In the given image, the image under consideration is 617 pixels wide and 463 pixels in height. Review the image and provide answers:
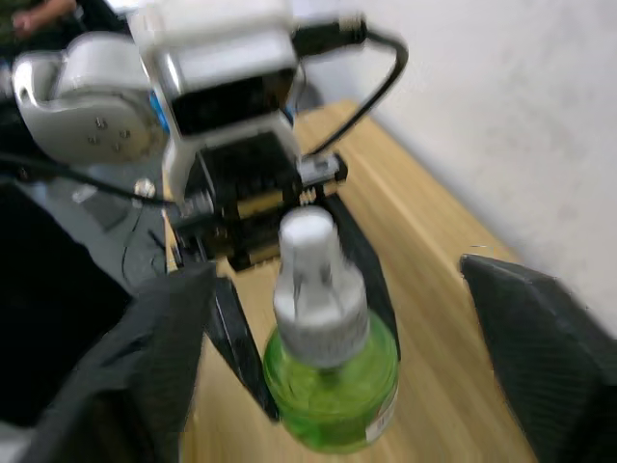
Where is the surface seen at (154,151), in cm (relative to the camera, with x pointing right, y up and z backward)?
(-9.4, 4.9, -22.6)

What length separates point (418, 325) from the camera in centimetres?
28.1

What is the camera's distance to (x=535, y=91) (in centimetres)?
25.4

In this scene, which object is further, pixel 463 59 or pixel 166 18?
pixel 463 59

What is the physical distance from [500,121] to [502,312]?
0.261 m

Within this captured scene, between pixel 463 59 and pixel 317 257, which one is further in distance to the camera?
pixel 463 59

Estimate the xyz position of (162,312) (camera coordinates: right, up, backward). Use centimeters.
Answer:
(-2.8, -1.5, -7.2)

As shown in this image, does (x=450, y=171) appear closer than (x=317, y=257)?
No

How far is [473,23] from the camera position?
0.936ft

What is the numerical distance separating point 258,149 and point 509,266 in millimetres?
100

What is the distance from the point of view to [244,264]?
17.2cm

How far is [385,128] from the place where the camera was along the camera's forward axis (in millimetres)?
515

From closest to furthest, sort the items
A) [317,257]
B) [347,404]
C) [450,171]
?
[317,257], [347,404], [450,171]

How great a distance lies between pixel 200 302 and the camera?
9.0cm

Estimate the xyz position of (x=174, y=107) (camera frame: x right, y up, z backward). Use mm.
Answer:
(-39, 36, -108)

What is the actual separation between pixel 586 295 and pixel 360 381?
254mm

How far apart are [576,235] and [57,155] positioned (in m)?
0.342

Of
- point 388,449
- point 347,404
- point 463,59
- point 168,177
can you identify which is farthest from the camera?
point 463,59

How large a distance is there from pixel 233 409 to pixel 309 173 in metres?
0.191

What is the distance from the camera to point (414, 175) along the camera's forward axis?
41.4 cm

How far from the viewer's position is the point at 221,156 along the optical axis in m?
0.148

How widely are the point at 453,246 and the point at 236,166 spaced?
24.1 cm

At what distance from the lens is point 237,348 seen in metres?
0.124
